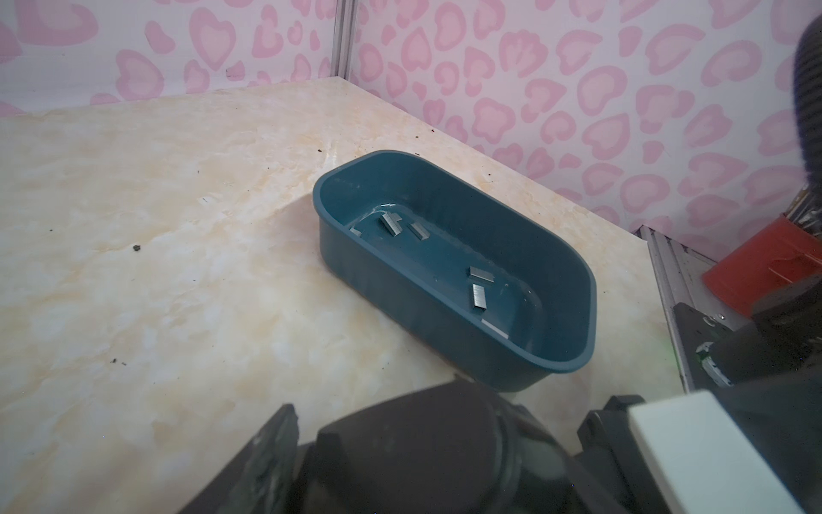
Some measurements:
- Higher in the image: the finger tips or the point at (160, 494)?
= the finger tips
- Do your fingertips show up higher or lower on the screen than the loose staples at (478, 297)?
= lower
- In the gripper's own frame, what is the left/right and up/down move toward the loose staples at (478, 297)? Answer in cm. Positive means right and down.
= (+8.0, +7.5)
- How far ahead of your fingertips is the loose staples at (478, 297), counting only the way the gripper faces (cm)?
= 17.7
